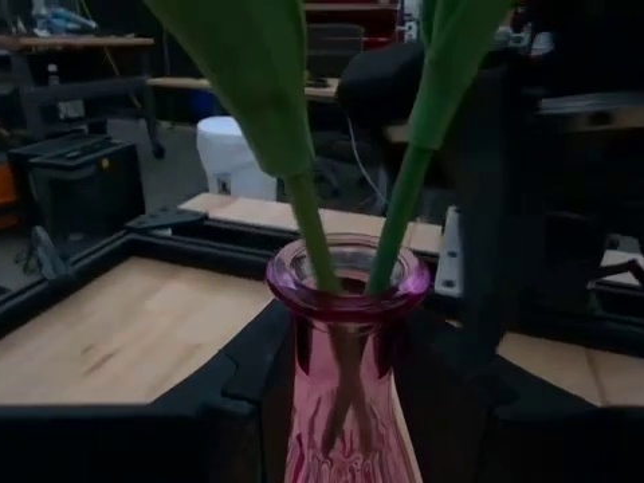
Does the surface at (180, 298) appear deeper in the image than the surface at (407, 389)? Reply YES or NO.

YES

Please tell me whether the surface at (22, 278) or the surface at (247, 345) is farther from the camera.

the surface at (22, 278)

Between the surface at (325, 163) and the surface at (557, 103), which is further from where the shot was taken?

the surface at (325, 163)

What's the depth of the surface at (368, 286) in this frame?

0.088 meters

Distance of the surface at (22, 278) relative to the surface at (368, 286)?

2.213 meters

